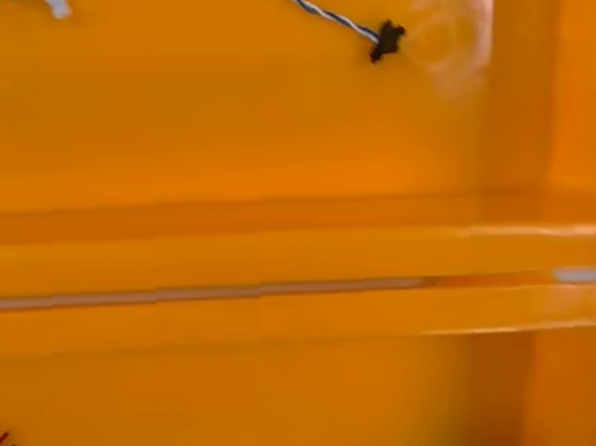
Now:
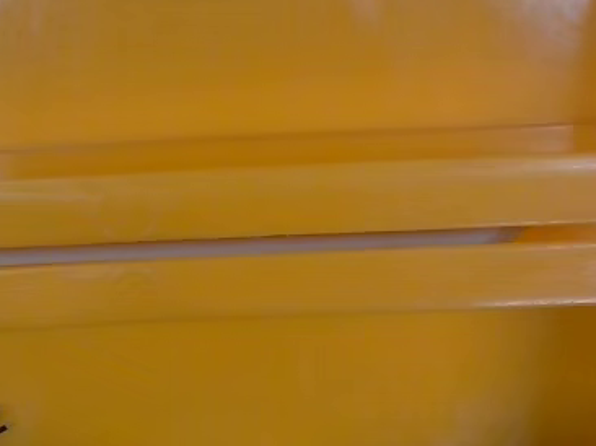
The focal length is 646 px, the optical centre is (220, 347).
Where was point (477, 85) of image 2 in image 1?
[402, 164]
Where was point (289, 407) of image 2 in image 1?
[257, 424]
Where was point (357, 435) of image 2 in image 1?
out of view
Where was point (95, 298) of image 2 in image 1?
[110, 334]
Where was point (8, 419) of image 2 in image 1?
[18, 439]
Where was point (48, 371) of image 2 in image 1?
[53, 397]
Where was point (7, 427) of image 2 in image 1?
out of view
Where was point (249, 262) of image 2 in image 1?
[230, 306]
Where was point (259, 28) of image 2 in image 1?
[230, 119]
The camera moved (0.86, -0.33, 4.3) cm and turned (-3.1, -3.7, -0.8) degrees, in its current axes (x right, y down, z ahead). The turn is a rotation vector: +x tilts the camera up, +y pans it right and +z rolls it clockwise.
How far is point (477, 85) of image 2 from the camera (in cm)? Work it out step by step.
Match in image 1: (402, 164)
Lens distortion: small
Corrected for the turn = (402, 164) rotated by (3.1, 3.7, 0.8) degrees = (454, 124)
Shift in y = 124 − 85 = 39 px
Pixels from centre = 124 − 347 = -223 px
Depth = (focal length × move down − pixels from centre × move ahead) ÷ shift = (646 × (-0.33) − (-223) × 4.3) ÷ 39 = (-213.18 − (-958.9)) ÷ 39 = 745.72 ÷ 39 = 19.1 cm
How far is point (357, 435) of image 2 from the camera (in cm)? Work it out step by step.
Match in image 1: out of view, so can't triangulate
Estimated depth ≈ 22.4 cm
